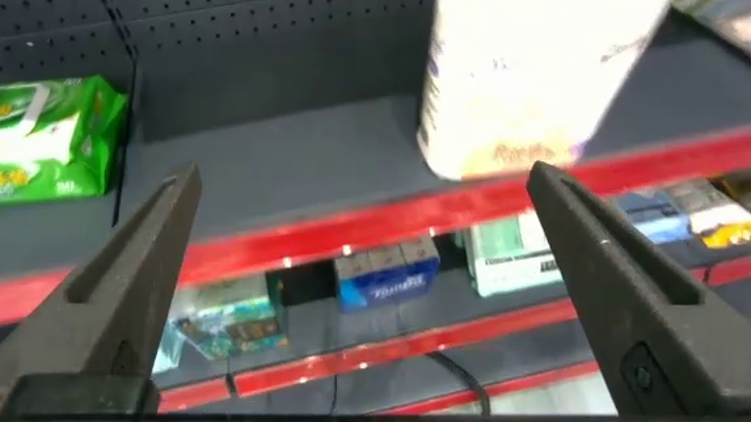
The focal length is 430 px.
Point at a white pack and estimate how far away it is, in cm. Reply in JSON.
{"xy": [532, 68], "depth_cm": 30.4}
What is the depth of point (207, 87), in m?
0.510
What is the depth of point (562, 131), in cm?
35.4
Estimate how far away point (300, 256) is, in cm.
39.1
